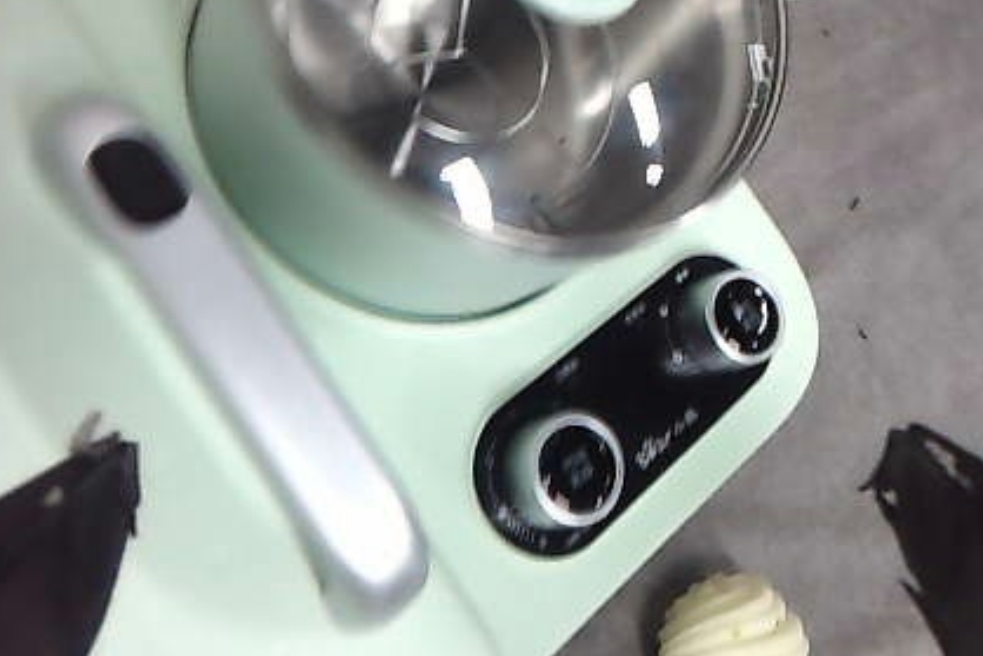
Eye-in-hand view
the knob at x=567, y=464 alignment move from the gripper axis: Right: 1.5 cm / down: 11.3 cm
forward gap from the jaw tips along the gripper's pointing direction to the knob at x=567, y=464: 16.7 cm
